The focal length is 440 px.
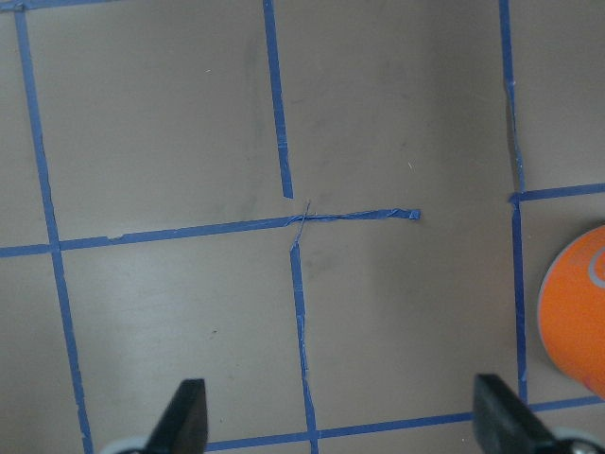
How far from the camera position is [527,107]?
45.3 cm

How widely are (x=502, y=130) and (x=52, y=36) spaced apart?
462 millimetres

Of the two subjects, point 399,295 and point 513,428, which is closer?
point 513,428

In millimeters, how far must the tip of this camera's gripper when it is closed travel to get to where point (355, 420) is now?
359

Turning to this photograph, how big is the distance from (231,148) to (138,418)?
0.307 metres

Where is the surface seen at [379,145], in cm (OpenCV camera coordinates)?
(7.8, -8.6, 45.2)

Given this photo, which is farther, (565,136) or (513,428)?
(565,136)

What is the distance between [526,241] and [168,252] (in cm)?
37.8

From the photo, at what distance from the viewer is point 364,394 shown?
480 mm

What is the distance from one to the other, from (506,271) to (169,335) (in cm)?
36.6

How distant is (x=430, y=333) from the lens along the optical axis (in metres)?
0.475

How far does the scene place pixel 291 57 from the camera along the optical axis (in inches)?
17.28

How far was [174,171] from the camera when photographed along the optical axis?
0.447 meters

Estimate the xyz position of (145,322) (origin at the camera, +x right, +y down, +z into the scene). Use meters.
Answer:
(-0.167, 0.098, 0.462)

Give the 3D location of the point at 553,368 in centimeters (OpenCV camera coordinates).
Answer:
(27.7, 15.5, 48.5)

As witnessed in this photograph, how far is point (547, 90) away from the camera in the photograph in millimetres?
452

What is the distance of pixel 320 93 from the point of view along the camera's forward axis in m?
0.444

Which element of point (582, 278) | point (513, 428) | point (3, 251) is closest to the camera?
point (513, 428)

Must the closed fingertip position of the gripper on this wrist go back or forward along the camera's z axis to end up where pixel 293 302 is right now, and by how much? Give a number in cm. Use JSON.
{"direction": "forward", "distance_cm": 30.6}

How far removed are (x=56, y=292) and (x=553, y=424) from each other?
562 mm

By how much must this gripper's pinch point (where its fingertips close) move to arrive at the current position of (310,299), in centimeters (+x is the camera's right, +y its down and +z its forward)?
(-0.5, 1.7, 30.6)

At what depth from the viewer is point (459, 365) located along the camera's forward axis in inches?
18.90

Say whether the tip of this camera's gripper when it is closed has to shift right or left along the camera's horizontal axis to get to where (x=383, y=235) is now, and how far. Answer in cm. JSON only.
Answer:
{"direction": "right", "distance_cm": 7.1}

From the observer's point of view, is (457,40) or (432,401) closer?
(457,40)

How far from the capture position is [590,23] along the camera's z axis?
0.446 meters

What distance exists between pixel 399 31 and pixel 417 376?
36.3 cm

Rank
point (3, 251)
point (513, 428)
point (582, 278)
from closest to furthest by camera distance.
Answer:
1. point (513, 428)
2. point (582, 278)
3. point (3, 251)
